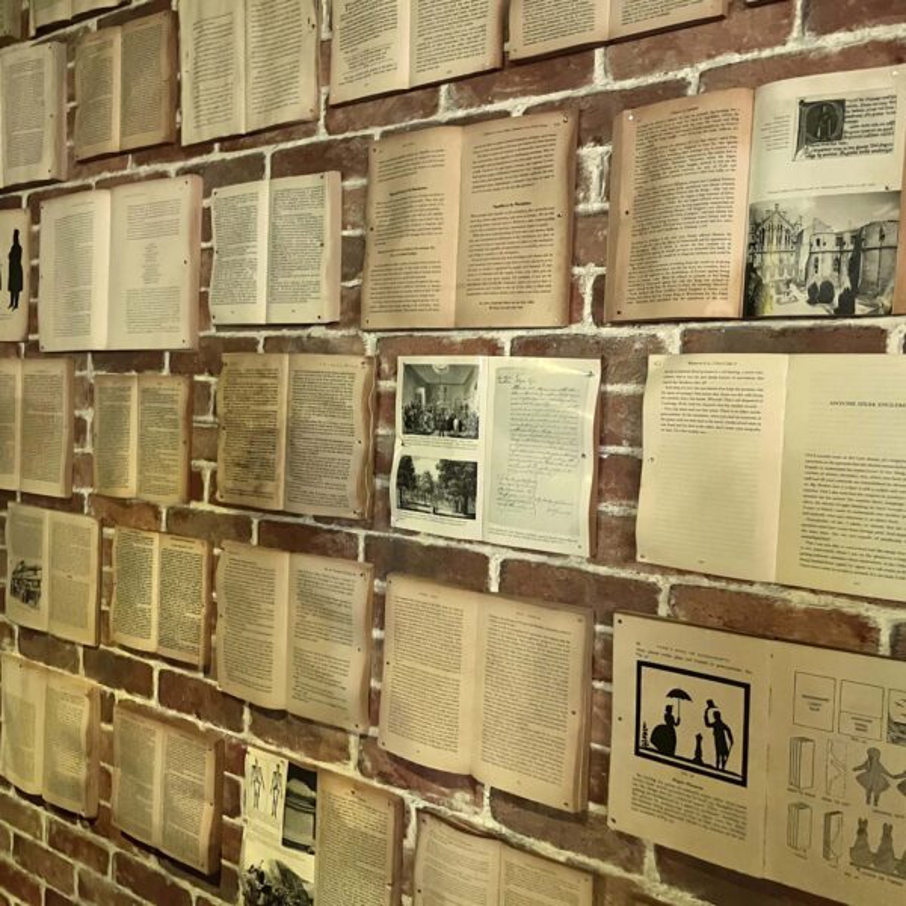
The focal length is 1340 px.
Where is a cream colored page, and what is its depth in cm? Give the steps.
Pixel: (692, 740)
Endpoints: (671, 622), (710, 861)
Span in pixels = √((710 − 671)² + (861 − 622)²) = 242 px
Real span ≈ 22.6 cm
Depth = focal length × real span ÷ span in pixels = 1340 × 22.6 ÷ 242 = 125.1 cm
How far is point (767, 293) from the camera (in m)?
1.201
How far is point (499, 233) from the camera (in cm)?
135.4
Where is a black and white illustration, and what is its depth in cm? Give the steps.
Pixel: (693, 722)
Endpoints: (637, 680), (748, 761)
Span in pixels = √((748 − 637)² + (761 − 680)²) = 137 px
Real span ≈ 12.8 cm
Depth = focal length × real span ÷ span in pixels = 1340 × 12.8 ÷ 137 = 125.2 cm
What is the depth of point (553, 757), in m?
1.333
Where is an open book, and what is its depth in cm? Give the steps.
Pixel: (489, 687)
Endpoints: (387, 609), (586, 766)
Span in pixels = √((586 − 387)² + (766 − 609)²) = 253 px
Real span ≈ 26.1 cm
Depth = focal length × real span ÷ span in pixels = 1340 × 26.1 ÷ 253 = 138.2 cm
